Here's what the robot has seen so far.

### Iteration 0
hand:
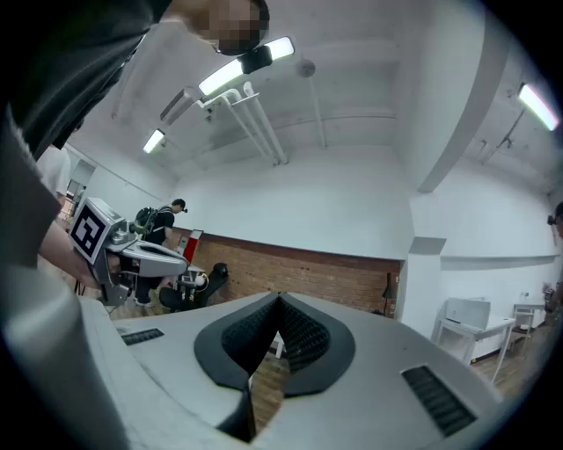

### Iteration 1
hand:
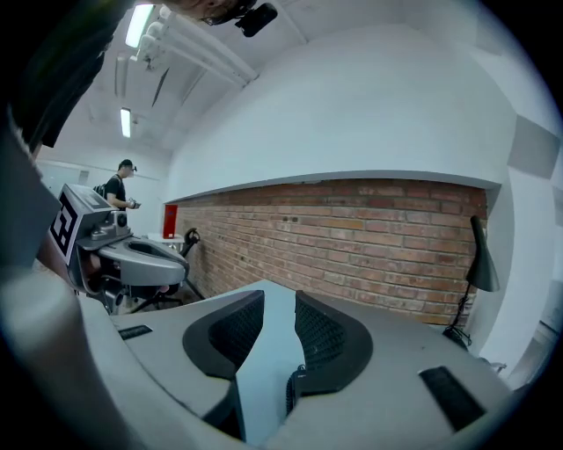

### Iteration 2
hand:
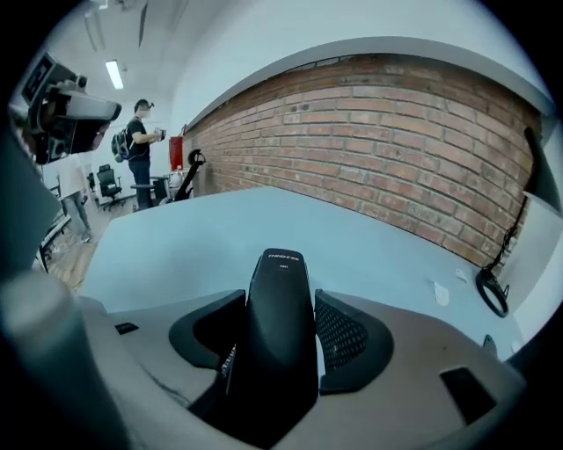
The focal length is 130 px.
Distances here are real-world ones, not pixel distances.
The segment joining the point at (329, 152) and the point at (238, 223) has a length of 0.48 metres.
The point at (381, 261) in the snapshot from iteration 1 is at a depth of 0.54 metres.
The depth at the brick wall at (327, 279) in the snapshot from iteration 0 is 1.47 metres.
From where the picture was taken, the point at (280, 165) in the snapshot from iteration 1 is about 0.73 metres away.
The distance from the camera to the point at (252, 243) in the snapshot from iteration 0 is 2.05 metres.
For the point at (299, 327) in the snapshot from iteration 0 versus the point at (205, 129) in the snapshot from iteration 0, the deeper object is the point at (205, 129) in the snapshot from iteration 0.
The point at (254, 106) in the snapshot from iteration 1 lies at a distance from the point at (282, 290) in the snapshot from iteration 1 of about 1.46 metres.
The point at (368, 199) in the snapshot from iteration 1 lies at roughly 0.58 metres from the camera.
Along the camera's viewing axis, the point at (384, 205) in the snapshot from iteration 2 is 0.44 metres out.
